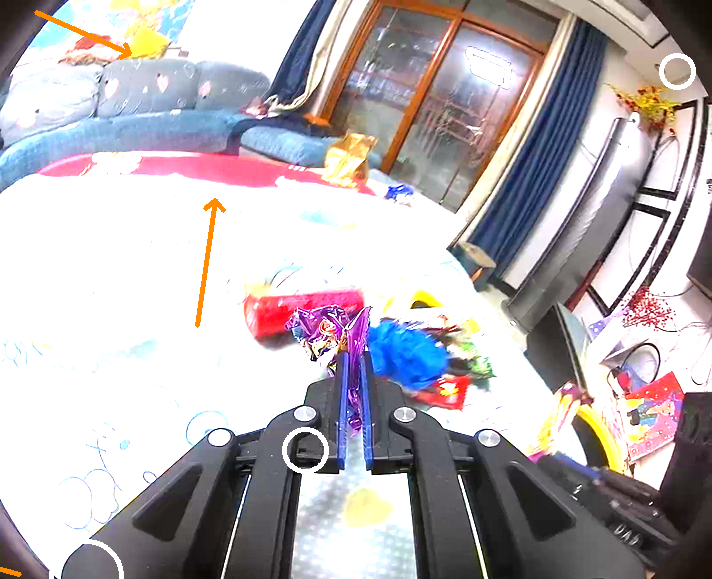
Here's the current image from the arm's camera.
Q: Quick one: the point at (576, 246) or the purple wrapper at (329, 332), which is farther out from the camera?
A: The point at (576, 246)
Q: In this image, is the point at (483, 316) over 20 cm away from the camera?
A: Yes
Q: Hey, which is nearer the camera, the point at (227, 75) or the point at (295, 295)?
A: The point at (295, 295)
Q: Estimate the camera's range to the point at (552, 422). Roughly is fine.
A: 14 cm
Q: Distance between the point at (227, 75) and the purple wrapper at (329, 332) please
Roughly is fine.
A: 294 cm
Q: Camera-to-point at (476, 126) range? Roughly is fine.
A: 190 cm
